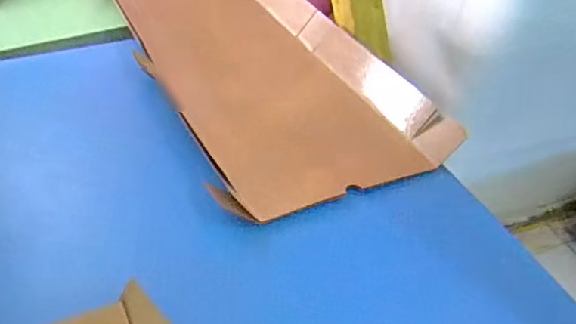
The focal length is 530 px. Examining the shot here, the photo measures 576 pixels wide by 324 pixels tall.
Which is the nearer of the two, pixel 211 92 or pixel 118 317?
pixel 118 317

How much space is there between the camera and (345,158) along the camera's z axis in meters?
0.614

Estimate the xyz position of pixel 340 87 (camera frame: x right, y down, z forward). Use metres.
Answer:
(0.066, -0.098, 0.724)

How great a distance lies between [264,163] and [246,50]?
0.794 ft

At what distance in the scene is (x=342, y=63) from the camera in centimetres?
75.8

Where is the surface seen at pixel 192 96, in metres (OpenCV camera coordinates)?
(-0.120, -0.082, 0.661)

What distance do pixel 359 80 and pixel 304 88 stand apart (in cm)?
7.9

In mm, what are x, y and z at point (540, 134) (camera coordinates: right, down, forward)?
(650, -67, 1493)

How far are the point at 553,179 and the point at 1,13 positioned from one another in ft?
4.502

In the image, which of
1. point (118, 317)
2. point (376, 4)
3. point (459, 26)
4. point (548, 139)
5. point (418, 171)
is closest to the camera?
point (118, 317)

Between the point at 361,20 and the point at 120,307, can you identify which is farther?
the point at 361,20

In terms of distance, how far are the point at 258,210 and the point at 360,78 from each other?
0.926 ft

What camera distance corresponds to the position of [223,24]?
2.698ft

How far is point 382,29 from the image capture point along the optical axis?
2.504 ft

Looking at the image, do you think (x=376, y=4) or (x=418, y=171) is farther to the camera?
(x=376, y=4)

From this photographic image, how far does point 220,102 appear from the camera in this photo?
0.665 metres

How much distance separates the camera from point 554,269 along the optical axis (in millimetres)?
1531

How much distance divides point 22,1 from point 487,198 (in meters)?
1.273

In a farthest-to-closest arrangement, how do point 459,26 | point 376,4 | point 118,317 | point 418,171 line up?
point 459,26 → point 376,4 → point 418,171 → point 118,317

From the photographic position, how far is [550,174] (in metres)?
1.511

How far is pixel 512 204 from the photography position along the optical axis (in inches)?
61.20

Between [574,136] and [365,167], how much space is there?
1075mm

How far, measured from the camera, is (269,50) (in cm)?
77.7
